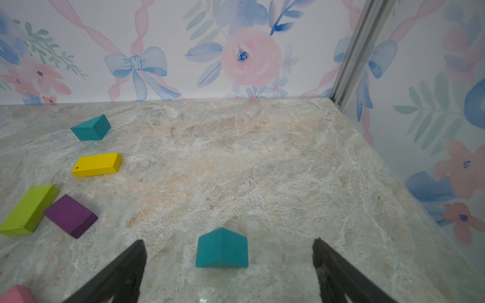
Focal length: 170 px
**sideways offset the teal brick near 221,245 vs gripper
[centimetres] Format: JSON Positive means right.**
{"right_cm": -1.1}

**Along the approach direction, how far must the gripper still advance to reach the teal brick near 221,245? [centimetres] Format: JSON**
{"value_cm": 5.0}

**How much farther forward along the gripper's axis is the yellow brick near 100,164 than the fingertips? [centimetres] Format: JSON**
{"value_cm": 16.2}

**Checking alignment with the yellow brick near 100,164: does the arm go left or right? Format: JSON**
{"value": "left"}

